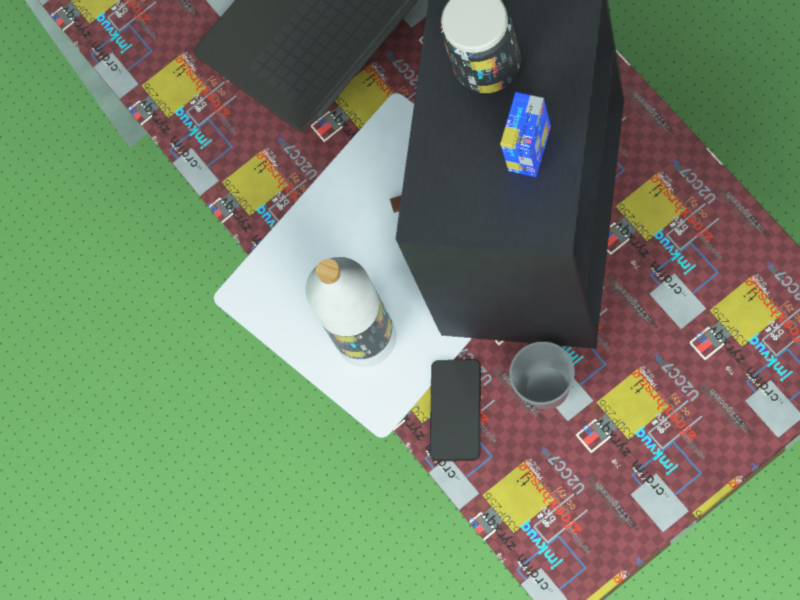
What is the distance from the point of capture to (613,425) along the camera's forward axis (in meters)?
3.381

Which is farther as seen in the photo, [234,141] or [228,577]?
[228,577]

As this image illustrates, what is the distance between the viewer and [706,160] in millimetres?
3477

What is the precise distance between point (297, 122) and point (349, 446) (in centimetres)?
85.8

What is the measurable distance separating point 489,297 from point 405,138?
0.403 meters

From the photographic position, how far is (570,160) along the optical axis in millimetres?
3068

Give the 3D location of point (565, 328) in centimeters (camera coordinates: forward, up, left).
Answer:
(334.0, -3.9, -22.7)

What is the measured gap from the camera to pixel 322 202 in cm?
354.6

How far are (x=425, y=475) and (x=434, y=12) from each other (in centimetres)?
126.3

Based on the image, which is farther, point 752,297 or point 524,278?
point 752,297

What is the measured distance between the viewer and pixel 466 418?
11.177 ft

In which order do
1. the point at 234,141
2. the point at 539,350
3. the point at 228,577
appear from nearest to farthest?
the point at 539,350 → the point at 234,141 → the point at 228,577

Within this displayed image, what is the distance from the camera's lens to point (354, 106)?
3585 millimetres

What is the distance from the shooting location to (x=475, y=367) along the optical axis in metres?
3.427

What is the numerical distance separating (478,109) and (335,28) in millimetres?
565

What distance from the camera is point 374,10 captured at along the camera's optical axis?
11.851ft

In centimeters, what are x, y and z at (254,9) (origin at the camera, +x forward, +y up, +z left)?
(364.4, 43.4, 21.8)
